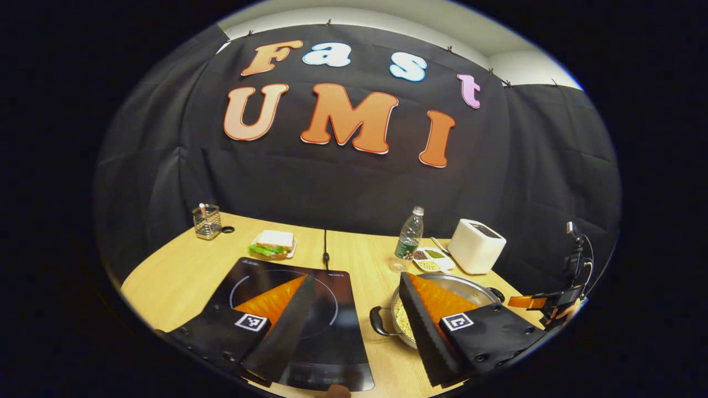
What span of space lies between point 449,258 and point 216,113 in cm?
125.4

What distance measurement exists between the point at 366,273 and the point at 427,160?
586mm

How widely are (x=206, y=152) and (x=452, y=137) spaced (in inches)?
46.94

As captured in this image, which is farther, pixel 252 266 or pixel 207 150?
pixel 207 150

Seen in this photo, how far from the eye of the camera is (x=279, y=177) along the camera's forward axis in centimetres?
70.1

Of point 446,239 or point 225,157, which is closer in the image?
point 225,157

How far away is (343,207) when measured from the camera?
2.531ft

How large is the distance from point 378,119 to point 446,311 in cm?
72.1

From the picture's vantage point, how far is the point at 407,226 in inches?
18.34

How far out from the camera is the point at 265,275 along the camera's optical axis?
31.6 cm

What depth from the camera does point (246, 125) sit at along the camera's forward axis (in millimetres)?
605

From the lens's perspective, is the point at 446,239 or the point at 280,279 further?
the point at 446,239

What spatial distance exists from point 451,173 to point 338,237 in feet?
1.99

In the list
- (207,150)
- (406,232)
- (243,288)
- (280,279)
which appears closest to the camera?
(243,288)

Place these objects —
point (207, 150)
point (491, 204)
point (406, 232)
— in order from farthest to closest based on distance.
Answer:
point (491, 204) → point (207, 150) → point (406, 232)

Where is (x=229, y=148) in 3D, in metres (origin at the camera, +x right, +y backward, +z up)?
(-0.560, -0.630, 0.263)

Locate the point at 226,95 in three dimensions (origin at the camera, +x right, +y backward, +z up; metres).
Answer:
(-0.608, -0.533, 0.567)

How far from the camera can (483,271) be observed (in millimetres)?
428

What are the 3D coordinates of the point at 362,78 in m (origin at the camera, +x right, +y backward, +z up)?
(0.039, -0.569, 0.573)

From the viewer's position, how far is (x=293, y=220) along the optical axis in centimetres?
77.7

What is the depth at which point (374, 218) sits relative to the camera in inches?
31.44

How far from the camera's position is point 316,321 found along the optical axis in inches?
8.86

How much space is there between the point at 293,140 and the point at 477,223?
2.793 ft
